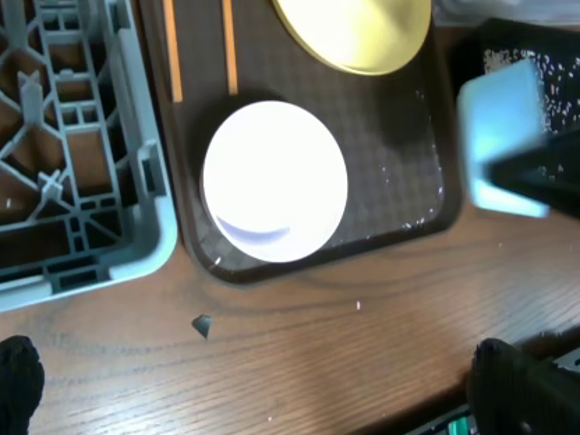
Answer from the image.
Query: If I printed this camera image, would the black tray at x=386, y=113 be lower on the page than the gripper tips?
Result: no
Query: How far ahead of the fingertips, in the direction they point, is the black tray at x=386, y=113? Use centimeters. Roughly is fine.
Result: 37
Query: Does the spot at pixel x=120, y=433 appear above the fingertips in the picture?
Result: no
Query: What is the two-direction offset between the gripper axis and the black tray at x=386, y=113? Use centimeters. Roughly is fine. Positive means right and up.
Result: +14, -4
